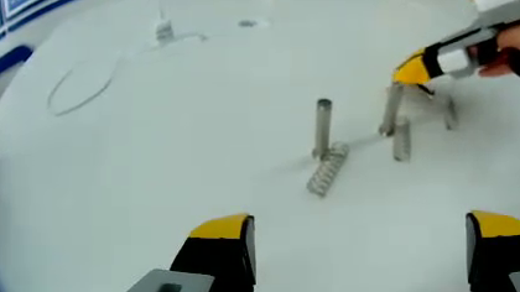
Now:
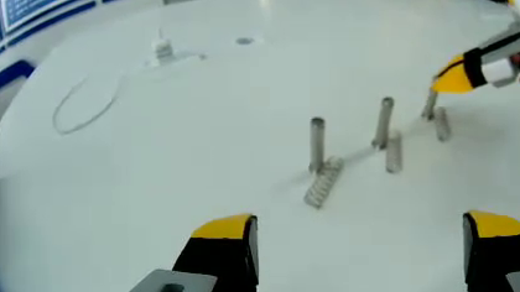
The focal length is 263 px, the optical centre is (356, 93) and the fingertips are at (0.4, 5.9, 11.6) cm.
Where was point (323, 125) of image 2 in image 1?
[330, 107]
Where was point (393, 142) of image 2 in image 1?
[400, 129]
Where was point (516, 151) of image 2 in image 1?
out of view
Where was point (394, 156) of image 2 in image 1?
[402, 143]
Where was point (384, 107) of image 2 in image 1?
[393, 92]
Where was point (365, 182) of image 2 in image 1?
[371, 170]
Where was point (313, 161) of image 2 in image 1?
[317, 146]
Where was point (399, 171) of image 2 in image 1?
[406, 159]
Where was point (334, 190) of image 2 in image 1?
[339, 177]
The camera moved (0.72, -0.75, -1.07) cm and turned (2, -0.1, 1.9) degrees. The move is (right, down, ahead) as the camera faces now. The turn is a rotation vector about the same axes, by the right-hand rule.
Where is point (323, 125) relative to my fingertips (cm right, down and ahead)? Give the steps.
In image 1: (330, 107)
Lens distortion: small
With the camera's turn undone = (330, 107) rotated by (-2, 0.1, -1.9) degrees = (331, 117)
Disparity in x = 331 - 323 = 8 px, too small to triangulate
Depth by eye ≈ 21.2 cm
Right of the camera = (x - centre x) × depth / focal length = (323 - 356) × 21.2 / 263 = -2.7 cm
Down from the camera = (y - centre y) × depth / focal length = (125 - 93) × 21.2 / 263 = 2.6 cm
From the fingertips = (right, down, depth) - fingertips = (-2.7, 2.6, 21.2) - (0.4, 5.9, 11.6) = (-3.1, -3.3, 9.6) cm
Between the fingers? no
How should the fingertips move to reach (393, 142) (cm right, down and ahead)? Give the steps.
In image 1: (400, 129)
Lens distortion: small
With the camera's turn undone = (400, 129) rotated by (-2, 0.1, -1.9) degrees = (402, 137)
Disparity in x = 402 - 393 = 9 px, too small to triangulate
Depth by eye ≈ 27.4 cm
Right of the camera = (x - centre x) × depth / focal length = (393 - 356) × 27.4 / 263 = 3.9 cm
Down from the camera = (y - centre y) × depth / focal length = (142 - 93) × 27.4 / 263 = 5.1 cm
From the fingertips = (right, down, depth) - fingertips = (3.9, 5.1, 27.4) - (0.4, 5.9, 11.6) = (3.5, -0.8, 15.8) cm
Between the fingers? no
